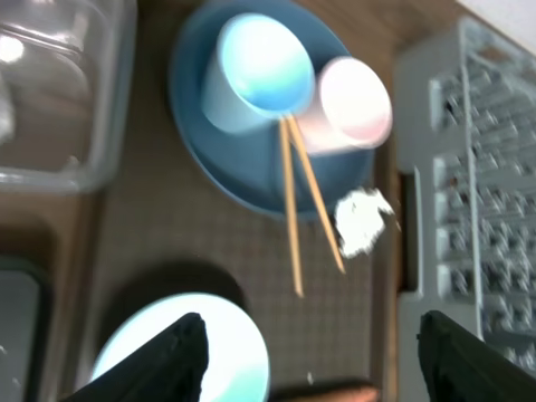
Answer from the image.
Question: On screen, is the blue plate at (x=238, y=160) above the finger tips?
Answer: yes

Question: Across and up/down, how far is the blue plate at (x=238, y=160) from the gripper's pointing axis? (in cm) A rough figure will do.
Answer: left: 7 cm, down: 4 cm

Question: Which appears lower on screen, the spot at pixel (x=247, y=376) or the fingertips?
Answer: the spot at pixel (x=247, y=376)

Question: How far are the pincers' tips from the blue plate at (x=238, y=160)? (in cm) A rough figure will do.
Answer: about 26 cm

